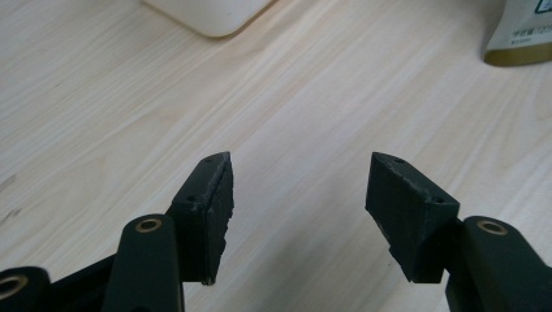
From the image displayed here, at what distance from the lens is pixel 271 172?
165mm

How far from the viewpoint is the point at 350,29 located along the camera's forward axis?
21.0 cm

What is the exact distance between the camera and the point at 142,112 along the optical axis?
199 mm

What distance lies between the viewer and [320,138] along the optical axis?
171 millimetres

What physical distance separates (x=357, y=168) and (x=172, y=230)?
117 millimetres

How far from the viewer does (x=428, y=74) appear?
183 mm

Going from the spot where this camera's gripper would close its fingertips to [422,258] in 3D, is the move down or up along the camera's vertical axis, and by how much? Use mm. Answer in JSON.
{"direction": "down", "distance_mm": 20}

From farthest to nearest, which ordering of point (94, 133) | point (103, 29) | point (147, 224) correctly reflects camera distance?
point (103, 29)
point (94, 133)
point (147, 224)

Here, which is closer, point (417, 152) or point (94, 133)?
point (417, 152)

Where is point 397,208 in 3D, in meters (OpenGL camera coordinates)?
(0.037, -0.016, -0.086)

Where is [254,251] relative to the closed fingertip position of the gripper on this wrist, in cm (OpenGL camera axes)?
(-2.1, -4.2, -3.3)

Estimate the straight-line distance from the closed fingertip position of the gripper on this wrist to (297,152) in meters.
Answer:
0.057

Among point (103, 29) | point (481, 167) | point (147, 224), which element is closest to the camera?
point (147, 224)

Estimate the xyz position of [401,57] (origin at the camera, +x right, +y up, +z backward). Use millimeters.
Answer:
(86, 67, -192)

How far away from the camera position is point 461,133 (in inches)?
6.36

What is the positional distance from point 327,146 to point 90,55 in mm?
213

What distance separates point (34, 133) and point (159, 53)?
0.107 m

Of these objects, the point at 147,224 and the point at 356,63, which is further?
the point at 356,63

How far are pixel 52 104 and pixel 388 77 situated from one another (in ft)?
0.810

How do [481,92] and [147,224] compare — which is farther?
[481,92]

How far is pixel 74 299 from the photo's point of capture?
60mm

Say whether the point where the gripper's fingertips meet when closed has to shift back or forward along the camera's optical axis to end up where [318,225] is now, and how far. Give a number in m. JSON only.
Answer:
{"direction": "forward", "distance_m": 0.035}

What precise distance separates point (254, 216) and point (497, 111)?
155 millimetres

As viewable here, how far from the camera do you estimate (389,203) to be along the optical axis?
0.091 metres

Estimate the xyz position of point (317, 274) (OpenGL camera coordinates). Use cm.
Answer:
(2.0, -5.8, -13.8)

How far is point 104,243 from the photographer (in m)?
0.158
